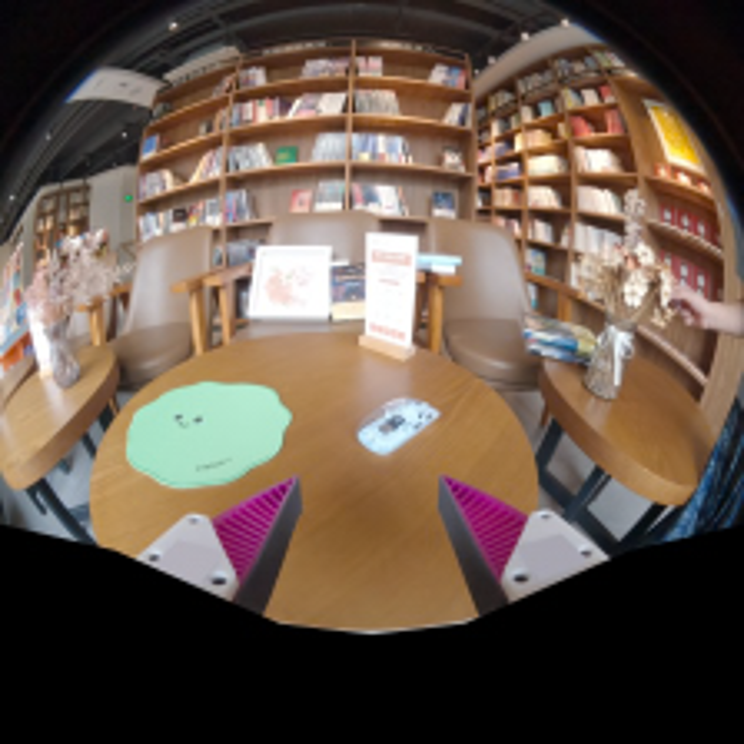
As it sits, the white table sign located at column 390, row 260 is 20.5 cm tall.
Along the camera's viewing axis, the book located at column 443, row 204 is 184.3 cm out.
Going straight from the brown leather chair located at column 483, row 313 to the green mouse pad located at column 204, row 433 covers 110.7 cm.
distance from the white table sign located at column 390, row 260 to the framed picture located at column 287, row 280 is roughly 64.8 cm
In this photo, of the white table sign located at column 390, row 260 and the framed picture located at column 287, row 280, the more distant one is the framed picture.
